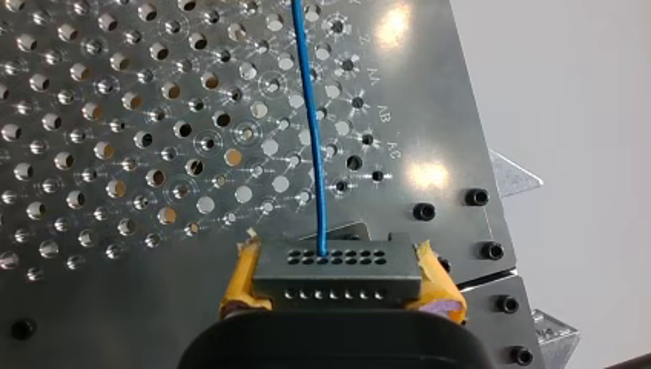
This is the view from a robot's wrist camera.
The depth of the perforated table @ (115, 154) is 233 mm.
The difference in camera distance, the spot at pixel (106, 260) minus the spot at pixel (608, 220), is -44 mm.
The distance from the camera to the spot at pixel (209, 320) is 239 mm.
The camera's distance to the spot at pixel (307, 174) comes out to 241 mm.
